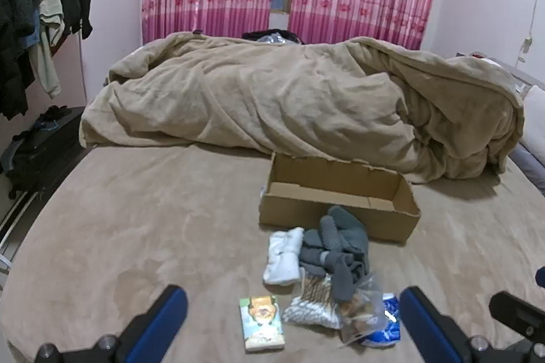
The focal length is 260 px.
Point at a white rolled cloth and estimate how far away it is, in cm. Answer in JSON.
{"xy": [283, 261], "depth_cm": 32.0}
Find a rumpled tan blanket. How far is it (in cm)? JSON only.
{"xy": [293, 94], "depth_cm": 50.0}
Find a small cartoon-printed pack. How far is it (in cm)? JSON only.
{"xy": [262, 323], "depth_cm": 27.6}
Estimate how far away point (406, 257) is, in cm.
39.7
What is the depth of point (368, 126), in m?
0.48
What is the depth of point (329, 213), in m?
0.35
